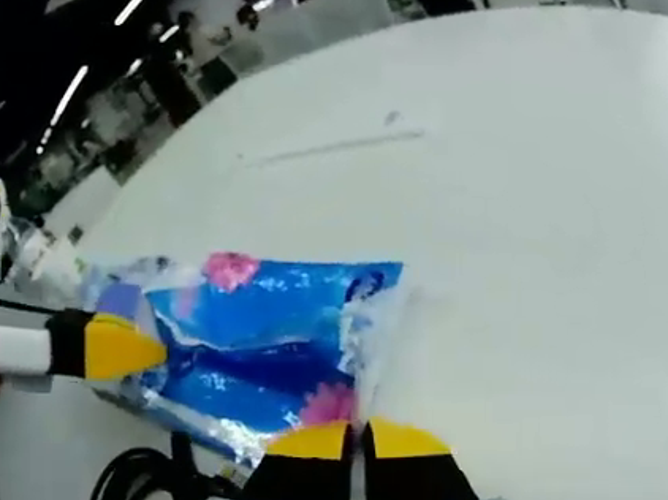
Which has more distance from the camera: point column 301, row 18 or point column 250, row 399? Farther: point column 301, row 18
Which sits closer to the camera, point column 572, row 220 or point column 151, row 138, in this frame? Pretty sure it's point column 572, row 220.
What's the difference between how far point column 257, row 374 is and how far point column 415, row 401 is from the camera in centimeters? About 2.4 cm further away.
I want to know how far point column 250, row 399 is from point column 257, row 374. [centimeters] Straight line: 1.3 cm.
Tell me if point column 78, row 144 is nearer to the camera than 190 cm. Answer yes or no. No
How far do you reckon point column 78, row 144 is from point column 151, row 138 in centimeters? Looks like 115.2 cm.
